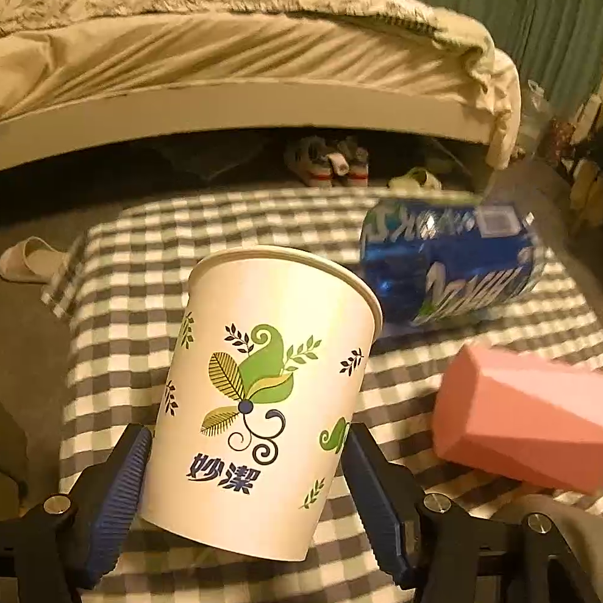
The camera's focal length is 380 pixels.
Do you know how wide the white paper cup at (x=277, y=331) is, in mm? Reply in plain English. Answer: Side to side, the width of the white paper cup at (x=277, y=331) is about 55 millimetres.
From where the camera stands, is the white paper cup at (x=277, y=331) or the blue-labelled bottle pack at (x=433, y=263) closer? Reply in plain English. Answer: Of the two, the white paper cup at (x=277, y=331) and the blue-labelled bottle pack at (x=433, y=263), the one nearest the camera is the white paper cup.
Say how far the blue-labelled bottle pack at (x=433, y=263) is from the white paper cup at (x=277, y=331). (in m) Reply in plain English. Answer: The distance separating the blue-labelled bottle pack at (x=433, y=263) and the white paper cup at (x=277, y=331) is roughly 0.102 metres.
